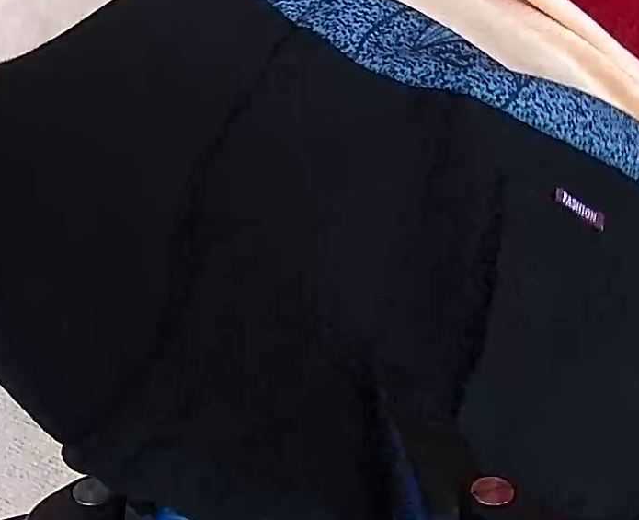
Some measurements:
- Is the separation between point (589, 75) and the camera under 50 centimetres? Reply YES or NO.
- YES.
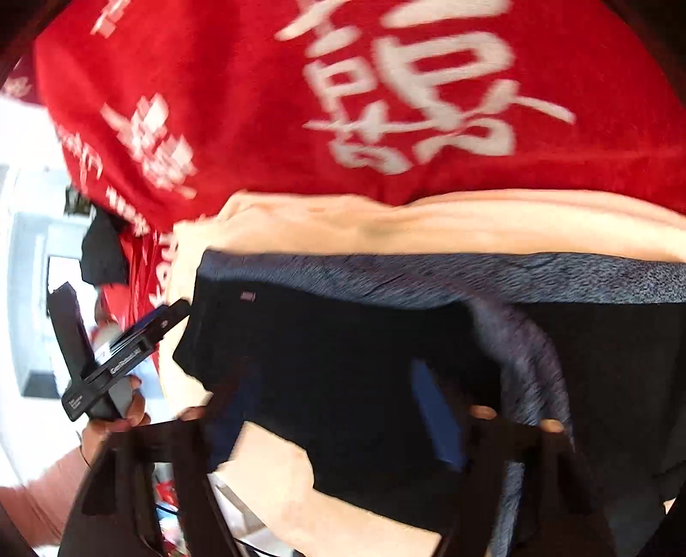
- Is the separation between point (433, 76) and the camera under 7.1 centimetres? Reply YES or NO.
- NO.
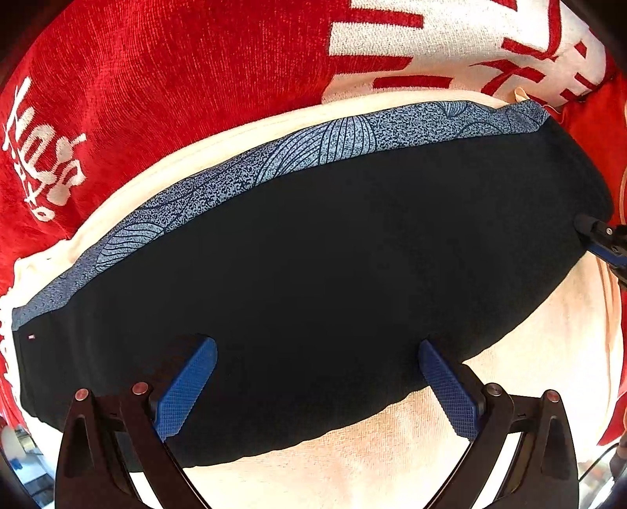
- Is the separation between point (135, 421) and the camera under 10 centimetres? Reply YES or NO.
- YES.
